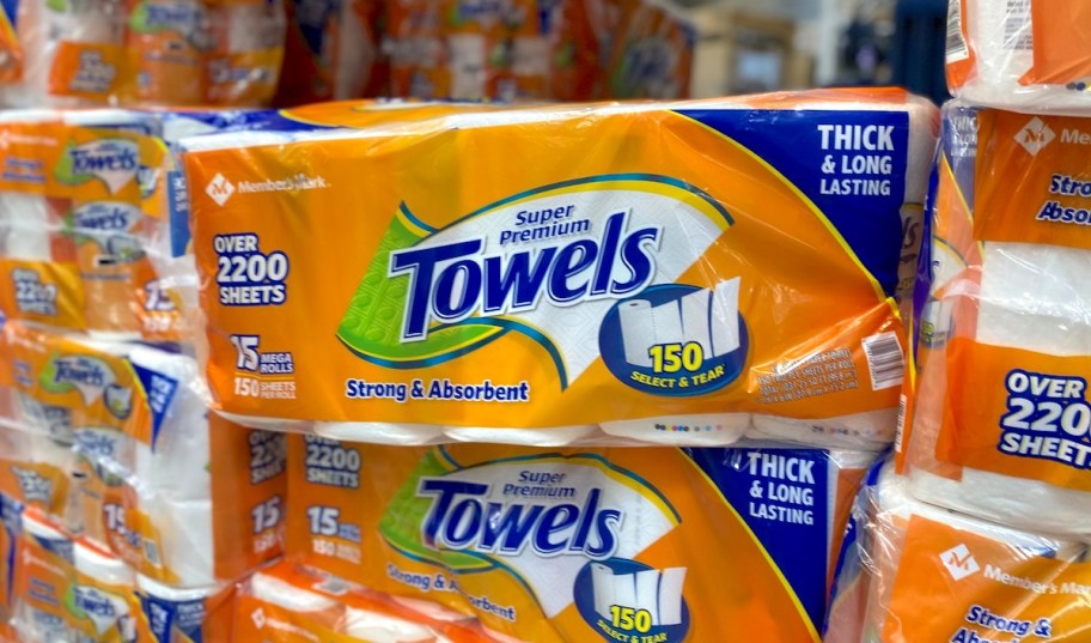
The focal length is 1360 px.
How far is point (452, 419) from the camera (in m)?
1.355
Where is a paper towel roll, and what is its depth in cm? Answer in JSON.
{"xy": [683, 429], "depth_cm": 129.2}
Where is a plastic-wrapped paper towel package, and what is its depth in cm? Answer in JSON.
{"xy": [566, 270], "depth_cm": 130.4}
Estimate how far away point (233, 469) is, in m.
1.582
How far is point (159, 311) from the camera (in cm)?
165.5
